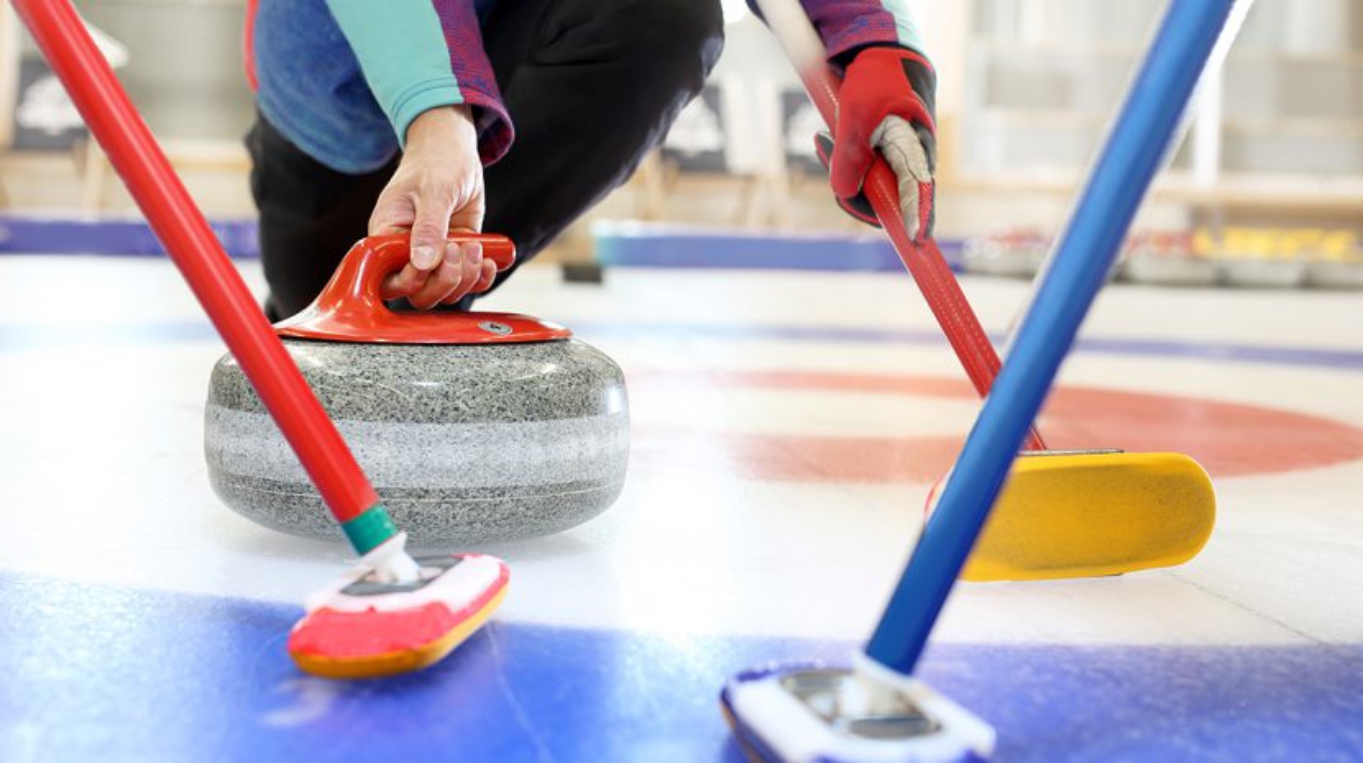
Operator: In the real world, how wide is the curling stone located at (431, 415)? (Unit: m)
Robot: Something like 0.29 meters.
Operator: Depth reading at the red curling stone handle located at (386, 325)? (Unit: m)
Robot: Somewhere near 1.51 meters.
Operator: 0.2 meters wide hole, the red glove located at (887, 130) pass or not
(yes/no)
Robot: yes
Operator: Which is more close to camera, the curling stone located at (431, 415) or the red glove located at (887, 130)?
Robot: The curling stone is in front.
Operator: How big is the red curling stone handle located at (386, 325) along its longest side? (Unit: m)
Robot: I'd say 0.21 meters.
